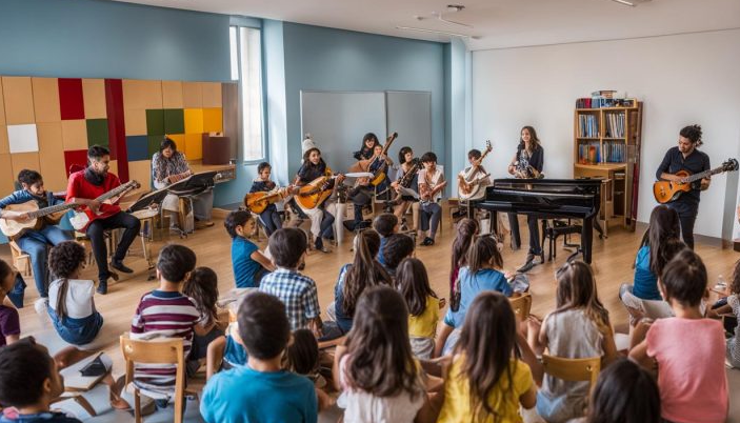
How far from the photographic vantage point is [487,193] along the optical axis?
7062mm

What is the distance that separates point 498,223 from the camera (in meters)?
8.11

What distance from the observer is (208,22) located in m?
8.92

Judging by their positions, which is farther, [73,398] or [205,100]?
[205,100]

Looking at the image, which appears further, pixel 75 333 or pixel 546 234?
pixel 546 234

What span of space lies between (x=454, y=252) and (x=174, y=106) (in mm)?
5358

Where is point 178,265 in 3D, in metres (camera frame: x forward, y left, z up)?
(3.62, 1.01, -0.29)

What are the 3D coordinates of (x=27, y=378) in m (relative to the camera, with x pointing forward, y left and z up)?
(2.28, 1.13, -0.55)

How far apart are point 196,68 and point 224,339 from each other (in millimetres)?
6148

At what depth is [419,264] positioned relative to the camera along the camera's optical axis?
3.53m

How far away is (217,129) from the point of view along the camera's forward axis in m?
9.37

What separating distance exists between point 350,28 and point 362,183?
2.97m

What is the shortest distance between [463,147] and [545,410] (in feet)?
28.4

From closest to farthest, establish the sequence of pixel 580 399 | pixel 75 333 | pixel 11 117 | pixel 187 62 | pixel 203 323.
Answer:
1. pixel 580 399
2. pixel 203 323
3. pixel 75 333
4. pixel 11 117
5. pixel 187 62

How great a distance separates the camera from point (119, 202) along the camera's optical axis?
23.9ft

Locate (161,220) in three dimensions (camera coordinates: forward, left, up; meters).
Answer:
(8.61, 2.61, -0.11)

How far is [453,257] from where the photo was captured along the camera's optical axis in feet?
15.0

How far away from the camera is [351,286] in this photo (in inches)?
151

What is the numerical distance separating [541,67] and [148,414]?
7.97 m

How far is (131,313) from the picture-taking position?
19.0 feet

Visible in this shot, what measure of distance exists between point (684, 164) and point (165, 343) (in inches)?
207

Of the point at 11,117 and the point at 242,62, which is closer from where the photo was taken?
the point at 11,117

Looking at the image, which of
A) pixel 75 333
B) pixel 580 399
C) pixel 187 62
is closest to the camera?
pixel 580 399
